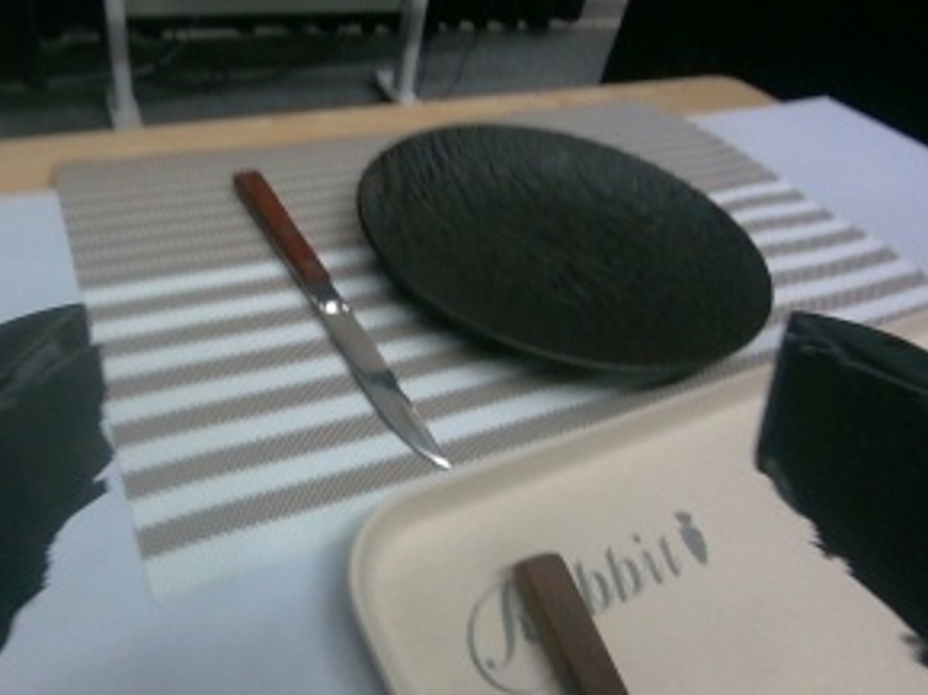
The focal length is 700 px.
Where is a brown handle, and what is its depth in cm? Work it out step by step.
Location: (555, 606)
Opposite edges: (542, 642), (591, 619)
Size in the image = sqrt((591 - 542)^2 + (642 - 619)^2) = 54 px
Physical size ≈ 1.7 cm
Distance = focal length * physical size / size in the image = 700 * 1.7 / 54 = 22.0 cm
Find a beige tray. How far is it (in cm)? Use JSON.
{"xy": [734, 613], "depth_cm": 22.4}
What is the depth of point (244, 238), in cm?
34.8
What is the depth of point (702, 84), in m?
0.649
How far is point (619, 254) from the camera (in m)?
0.364
